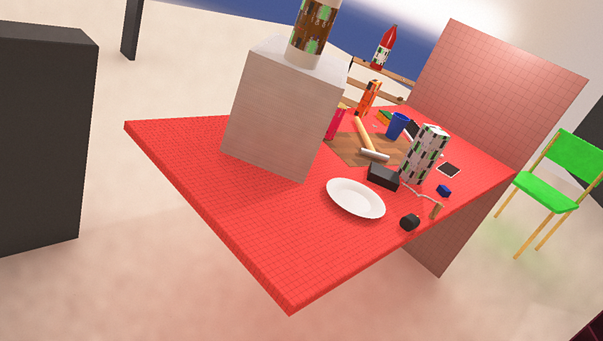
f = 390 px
Q1. Tell me the distance from the viewpoint to the plate near (355, 197). Measure in metres. A rough figure will do.
A1. 1.1

Q2. dist the point at (230, 131) to the plug near (409, 222), in metres? A rough figure will do.
A2. 0.5

Q3. In terms of distance from the camera, by what margin does the point at (103, 131) exceed the point at (230, 131), in metres? A rough figure will do.
A3. 1.2

Q4. How far off is the point at (217, 118) from whoever took this picture, in metres? A rough figure will do.
A4. 1.2

Q5. Identify whichever of the sponge near (384, 116) and the plug near (409, 222) lies farther from the camera.
A5. sponge

